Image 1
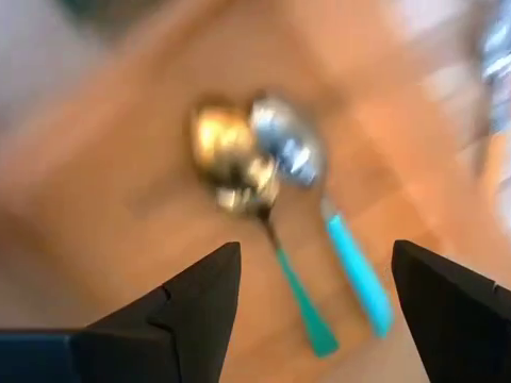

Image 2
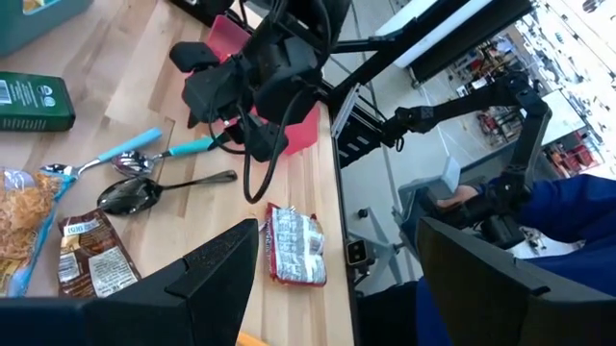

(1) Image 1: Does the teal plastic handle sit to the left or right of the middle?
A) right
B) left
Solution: A)
